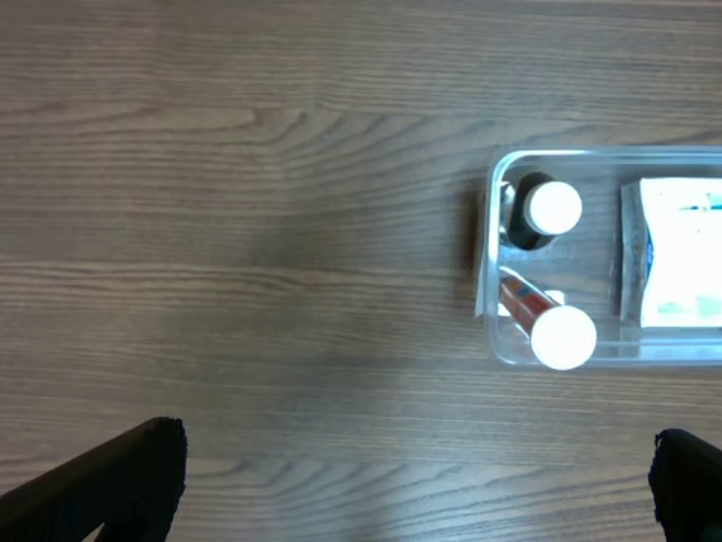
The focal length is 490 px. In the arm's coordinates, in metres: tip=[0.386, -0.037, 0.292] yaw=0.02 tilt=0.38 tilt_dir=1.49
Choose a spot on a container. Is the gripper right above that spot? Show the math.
Container: pixel (573, 268)
Where the gripper would land: (401, 285)
Error right in the image ≈ 0.140 m
Error up in the image ≈ 0.014 m
Image right, in the arm's axes = (cos(yaw), sin(yaw)) = (cos(0.02), sin(0.02)) = (1.000, 0.020)
Image up, in the arm's axes = (-sin(yaw), cos(yaw)) = (-0.020, 1.000)
Move = error right × image right + error up × image up = 0.140 × (1.000, 0.020) + 0.014 × (-0.020, 1.000) = (0.140, 0.017) m
New position = tip + move = (0.386, -0.037) + (0.140, 0.017) = (0.526, -0.020) m
Length of the move = √(0.140² + 0.017²) = 0.141 m
Lined up (within 0.02 m)? 0.141 ≥ 0.02, so no
